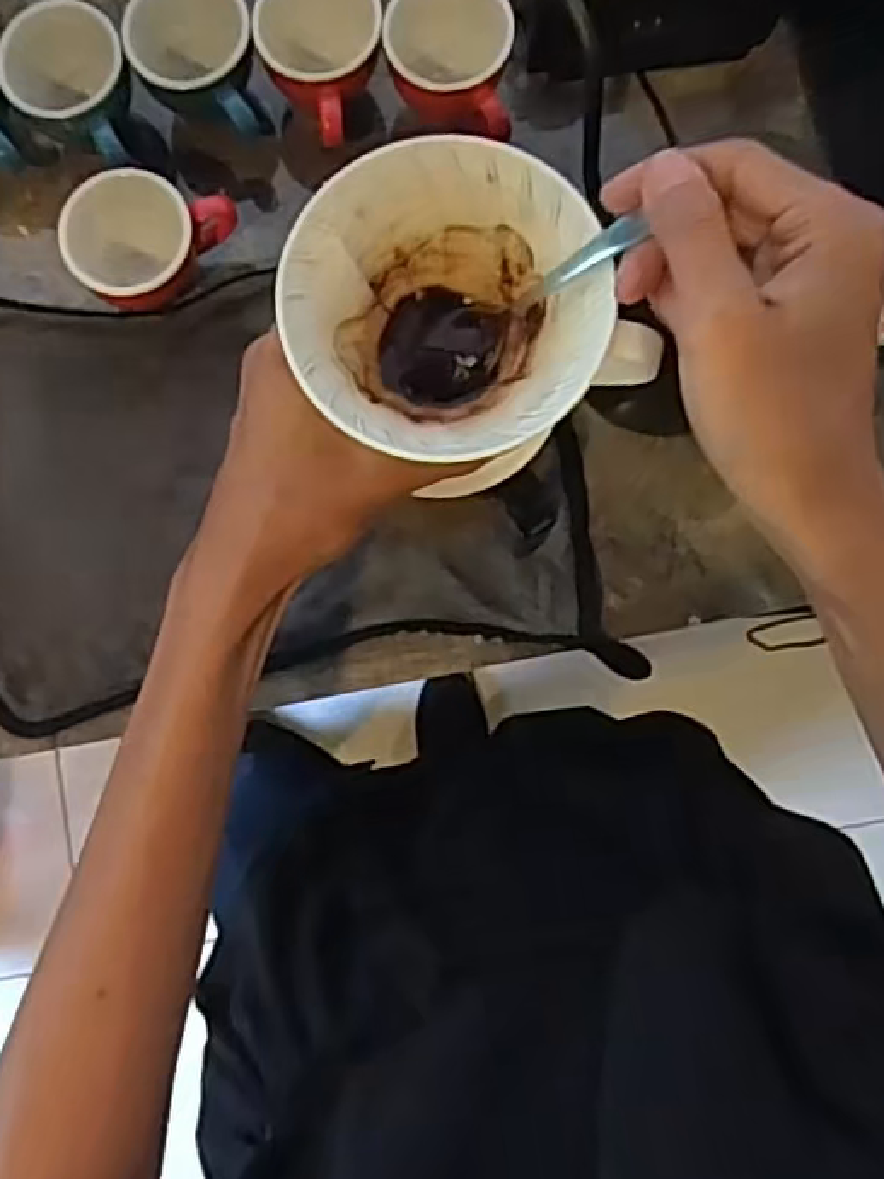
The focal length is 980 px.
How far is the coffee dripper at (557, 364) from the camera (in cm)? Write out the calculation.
Opposite edges: (337, 170), (536, 452)
Physical span ≈ 13.1 cm
Span in the image = √((536 − 337)² + (452 − 170)²) = 345 px
Distance from the camera = focal length × physical span / span in the image = 980 × 13.1 / 345 = 37.2 cm
